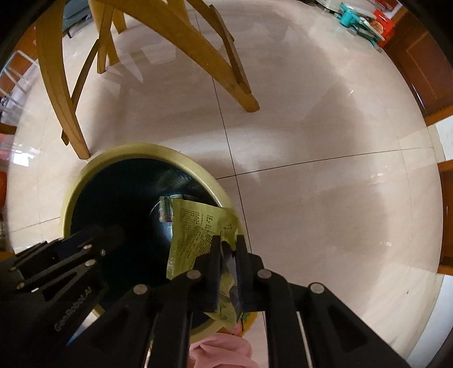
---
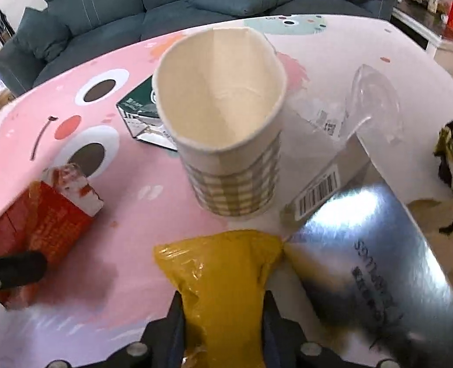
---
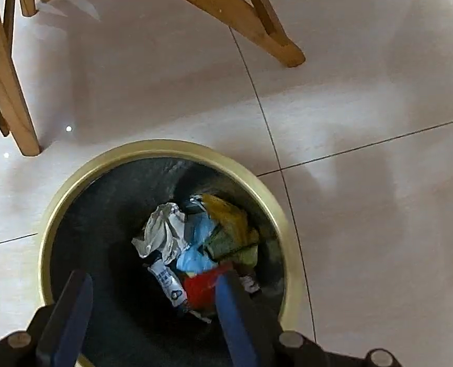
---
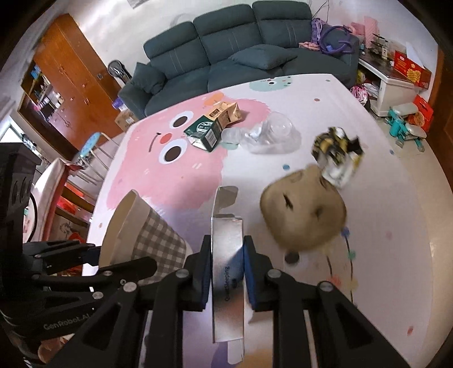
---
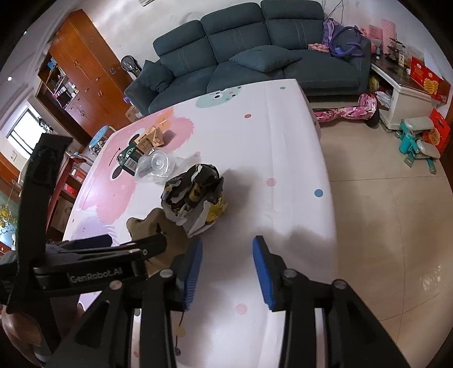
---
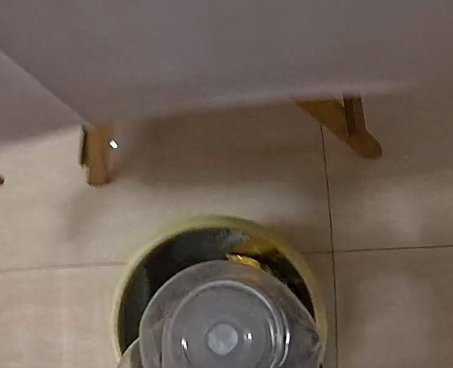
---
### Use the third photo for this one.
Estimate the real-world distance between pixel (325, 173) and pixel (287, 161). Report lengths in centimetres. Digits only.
6.5

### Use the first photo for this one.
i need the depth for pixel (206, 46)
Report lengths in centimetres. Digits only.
18.3

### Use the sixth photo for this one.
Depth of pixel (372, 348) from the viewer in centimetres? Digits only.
54.2

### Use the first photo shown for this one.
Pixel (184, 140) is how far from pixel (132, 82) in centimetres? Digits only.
30.6

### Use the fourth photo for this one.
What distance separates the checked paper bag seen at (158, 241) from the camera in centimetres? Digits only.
14.1

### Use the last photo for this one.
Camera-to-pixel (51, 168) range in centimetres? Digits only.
75.3

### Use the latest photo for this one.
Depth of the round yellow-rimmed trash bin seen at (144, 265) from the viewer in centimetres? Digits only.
40.8

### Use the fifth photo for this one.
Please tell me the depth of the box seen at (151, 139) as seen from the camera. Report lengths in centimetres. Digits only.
30.8

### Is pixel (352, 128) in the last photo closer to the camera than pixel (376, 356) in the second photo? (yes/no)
no

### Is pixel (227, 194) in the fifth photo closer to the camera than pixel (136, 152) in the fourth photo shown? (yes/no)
yes

